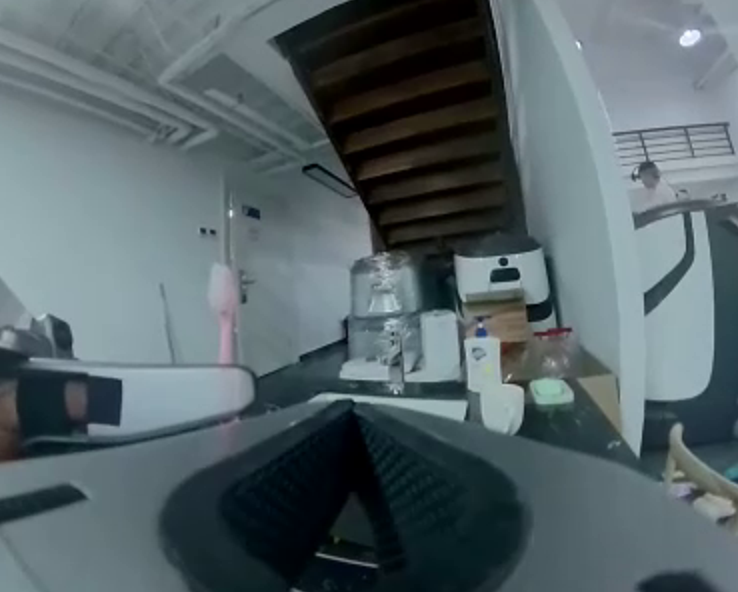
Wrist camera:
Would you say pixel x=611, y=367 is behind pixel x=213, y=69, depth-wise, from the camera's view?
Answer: No
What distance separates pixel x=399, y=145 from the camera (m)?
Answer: 2.14 m
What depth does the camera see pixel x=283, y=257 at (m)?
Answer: 3.46 m
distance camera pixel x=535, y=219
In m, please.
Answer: 2.09 m
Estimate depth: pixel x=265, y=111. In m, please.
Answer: 2.35 m
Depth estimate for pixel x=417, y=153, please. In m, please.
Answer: 2.16 m
